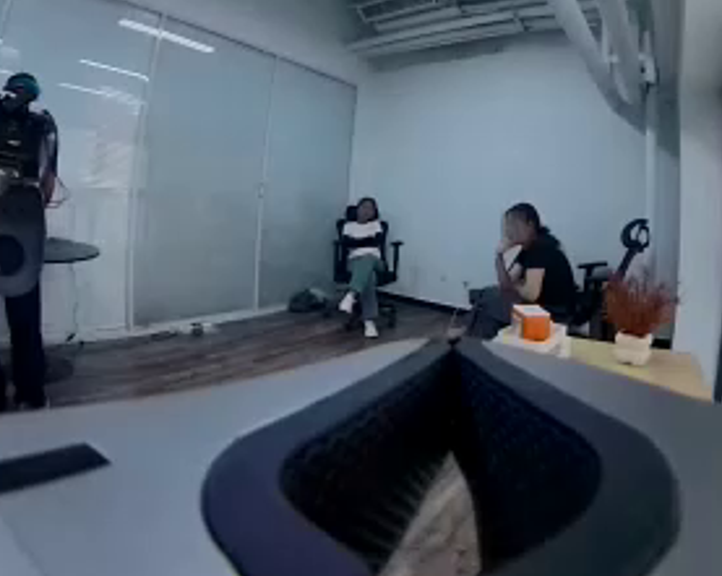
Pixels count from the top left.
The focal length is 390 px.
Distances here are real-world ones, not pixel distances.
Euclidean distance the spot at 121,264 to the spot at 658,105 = 13.0 feet
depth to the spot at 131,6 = 7.6 feet
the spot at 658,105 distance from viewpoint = 6.3 feet
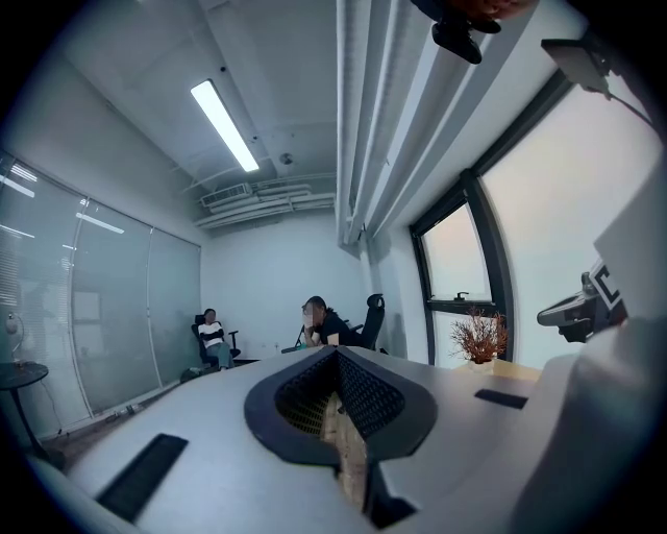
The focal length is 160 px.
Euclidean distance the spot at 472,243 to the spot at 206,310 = 10.7 feet
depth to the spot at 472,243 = 2.9 feet
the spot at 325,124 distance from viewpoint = 5.3 feet
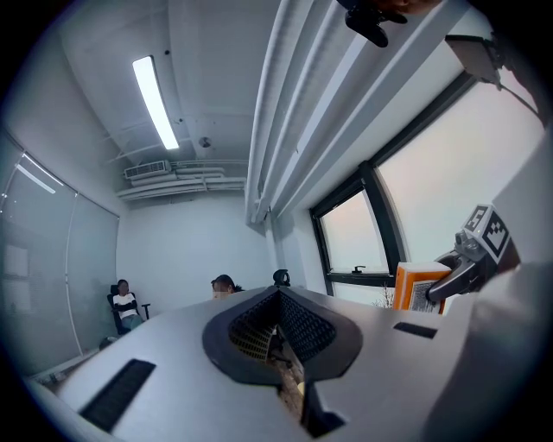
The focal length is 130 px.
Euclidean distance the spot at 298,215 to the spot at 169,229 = 7.7 feet
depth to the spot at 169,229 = 6.8 feet
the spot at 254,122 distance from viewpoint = 2.2 feet
